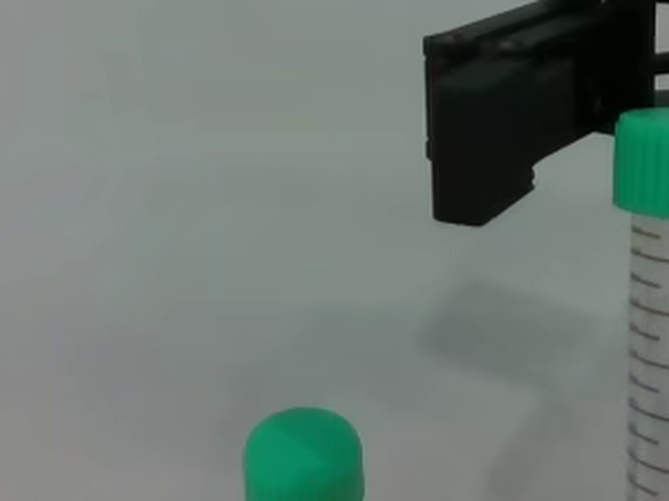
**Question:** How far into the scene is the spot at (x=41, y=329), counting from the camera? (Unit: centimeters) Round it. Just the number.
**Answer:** 45

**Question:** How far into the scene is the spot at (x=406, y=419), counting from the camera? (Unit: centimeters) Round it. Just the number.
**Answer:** 42

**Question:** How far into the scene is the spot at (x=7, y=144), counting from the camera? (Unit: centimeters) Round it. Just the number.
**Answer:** 54

